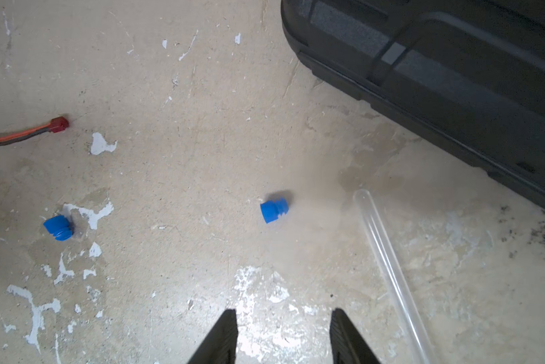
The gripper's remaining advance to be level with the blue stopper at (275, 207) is 9.2 centimetres.
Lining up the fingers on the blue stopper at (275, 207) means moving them 0.6 centimetres to the left and 0.0 centimetres up.
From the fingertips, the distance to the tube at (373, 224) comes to 11.2 centimetres.
